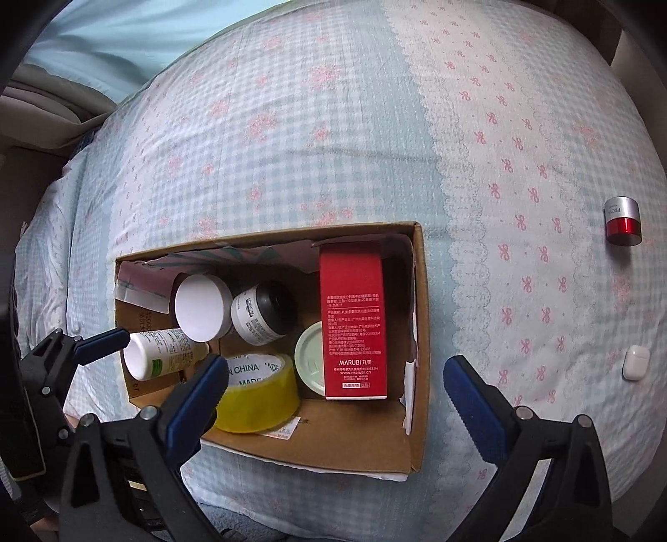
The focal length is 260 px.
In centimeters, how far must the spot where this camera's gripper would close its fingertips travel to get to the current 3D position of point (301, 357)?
9.6

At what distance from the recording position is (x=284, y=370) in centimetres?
21.0

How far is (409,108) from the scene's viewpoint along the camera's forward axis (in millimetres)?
226

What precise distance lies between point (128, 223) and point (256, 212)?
31.1cm

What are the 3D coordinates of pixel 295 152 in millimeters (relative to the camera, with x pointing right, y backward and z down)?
(-44, -261, -152)

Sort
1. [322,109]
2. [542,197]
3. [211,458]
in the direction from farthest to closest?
[211,458]
[322,109]
[542,197]

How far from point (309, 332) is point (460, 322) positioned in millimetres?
141

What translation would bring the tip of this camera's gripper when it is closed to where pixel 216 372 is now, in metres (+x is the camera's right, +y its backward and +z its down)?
(-0.052, 0.030, 0.001)

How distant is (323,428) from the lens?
19.5 centimetres

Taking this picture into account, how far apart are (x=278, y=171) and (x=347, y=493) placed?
39.5cm

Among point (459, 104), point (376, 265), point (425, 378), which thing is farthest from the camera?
point (459, 104)

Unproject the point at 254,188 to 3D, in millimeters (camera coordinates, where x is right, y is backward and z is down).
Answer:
(-94, -276, -115)

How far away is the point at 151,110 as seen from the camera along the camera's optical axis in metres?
0.364

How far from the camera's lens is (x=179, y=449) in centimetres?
6.1

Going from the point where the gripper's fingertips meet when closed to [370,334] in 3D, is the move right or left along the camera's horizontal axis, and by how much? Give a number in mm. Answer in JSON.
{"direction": "right", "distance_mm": 22}

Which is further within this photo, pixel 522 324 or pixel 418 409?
pixel 522 324

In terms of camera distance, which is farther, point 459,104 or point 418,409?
point 459,104

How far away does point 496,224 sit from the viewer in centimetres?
20.7

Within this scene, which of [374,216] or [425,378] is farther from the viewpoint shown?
[374,216]

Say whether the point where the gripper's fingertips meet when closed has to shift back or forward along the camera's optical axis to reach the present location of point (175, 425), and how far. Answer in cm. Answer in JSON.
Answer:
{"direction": "back", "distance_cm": 6.7}

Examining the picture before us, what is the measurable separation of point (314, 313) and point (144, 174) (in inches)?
16.62

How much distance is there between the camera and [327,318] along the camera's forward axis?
168 mm

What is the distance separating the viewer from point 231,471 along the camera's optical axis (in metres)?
0.283

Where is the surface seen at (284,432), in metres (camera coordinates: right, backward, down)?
(-0.042, -0.191, 0.126)

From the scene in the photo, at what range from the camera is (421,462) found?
0.135 meters

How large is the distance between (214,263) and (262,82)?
280mm

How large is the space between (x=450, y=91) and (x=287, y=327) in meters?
0.320
